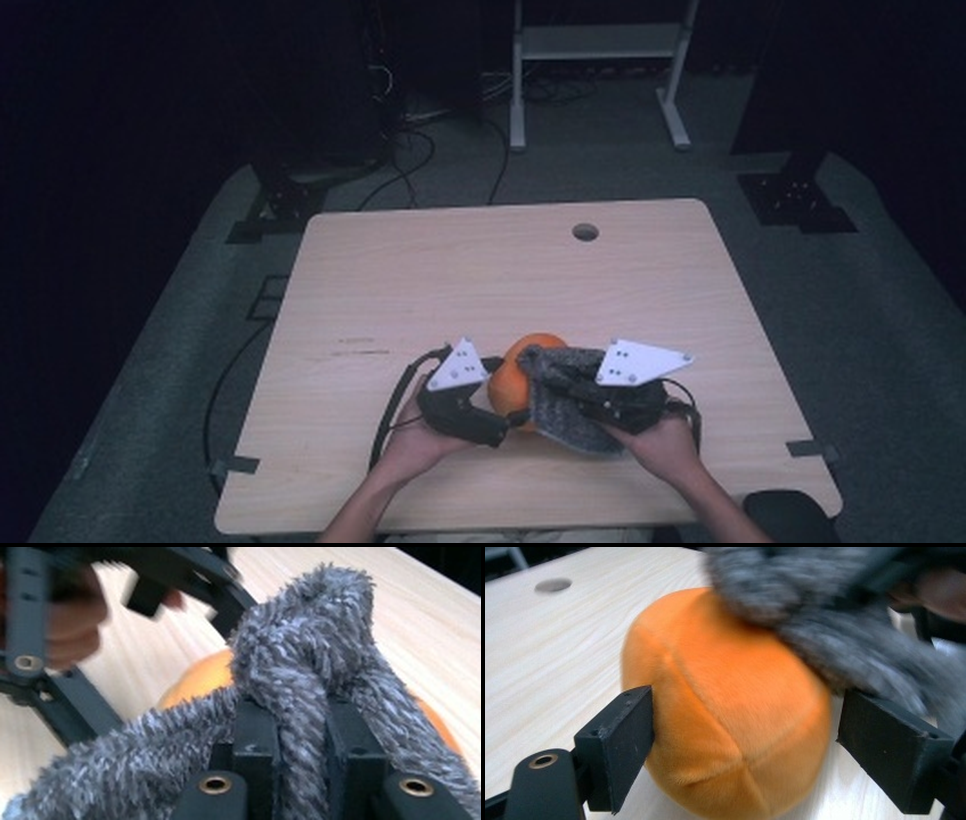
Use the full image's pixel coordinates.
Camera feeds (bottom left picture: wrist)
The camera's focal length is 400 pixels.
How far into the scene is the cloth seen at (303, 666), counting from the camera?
In camera coordinates, the cloth seen at (303, 666) has a depth of 8.9 cm.

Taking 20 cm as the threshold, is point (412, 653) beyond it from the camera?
Yes.

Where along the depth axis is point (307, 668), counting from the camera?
From the viewpoint of this photo, point (307, 668) is 8.9 cm away.

